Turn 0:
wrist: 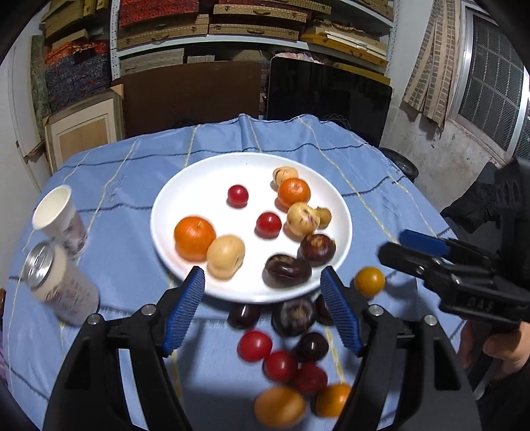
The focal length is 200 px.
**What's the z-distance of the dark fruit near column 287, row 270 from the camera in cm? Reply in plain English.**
The dark fruit near column 287, row 270 has a depth from the camera of 19.2 cm.

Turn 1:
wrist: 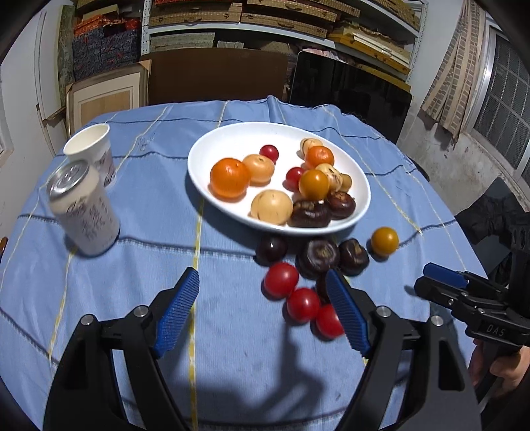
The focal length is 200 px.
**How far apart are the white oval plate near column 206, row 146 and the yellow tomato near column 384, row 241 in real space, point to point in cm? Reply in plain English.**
The white oval plate near column 206, row 146 and the yellow tomato near column 384, row 241 are 27.3 cm apart.

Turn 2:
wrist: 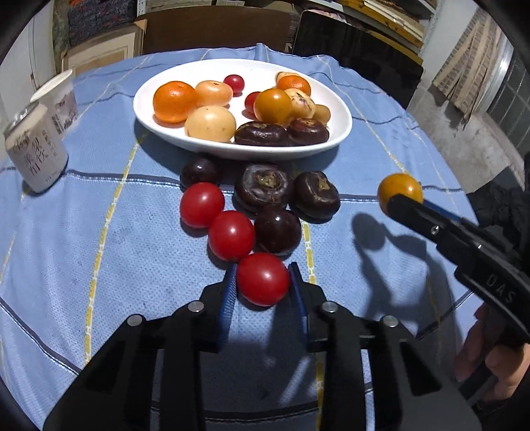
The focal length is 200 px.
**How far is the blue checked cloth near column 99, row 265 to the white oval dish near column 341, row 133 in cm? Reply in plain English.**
The 3D distance between the blue checked cloth near column 99, row 265 and the white oval dish near column 341, row 133 comes to 23.9 cm.

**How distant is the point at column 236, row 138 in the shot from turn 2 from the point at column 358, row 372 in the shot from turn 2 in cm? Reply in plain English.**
distance from the point at column 358, row 372 in the shot from turn 2 to the point at column 236, row 138 in the shot from turn 2 is roughly 16.4 cm

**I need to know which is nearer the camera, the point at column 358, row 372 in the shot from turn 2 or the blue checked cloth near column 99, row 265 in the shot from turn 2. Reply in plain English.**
Between the point at column 358, row 372 in the shot from turn 2 and the blue checked cloth near column 99, row 265 in the shot from turn 2, the one closer to the camera is the point at column 358, row 372 in the shot from turn 2.

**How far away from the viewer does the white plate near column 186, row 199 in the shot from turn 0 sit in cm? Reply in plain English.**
The range from the camera to the white plate near column 186, row 199 in the shot from turn 0 is 27.5 cm.

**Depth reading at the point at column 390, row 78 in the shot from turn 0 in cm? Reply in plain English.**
The point at column 390, row 78 in the shot from turn 0 lies at roughly 110.4 cm from the camera.

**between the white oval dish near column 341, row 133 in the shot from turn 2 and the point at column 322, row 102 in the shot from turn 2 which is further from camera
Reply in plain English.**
Comparing how far the white oval dish near column 341, row 133 in the shot from turn 2 and the point at column 322, row 102 in the shot from turn 2 are from the camera, the farther is the point at column 322, row 102 in the shot from turn 2.

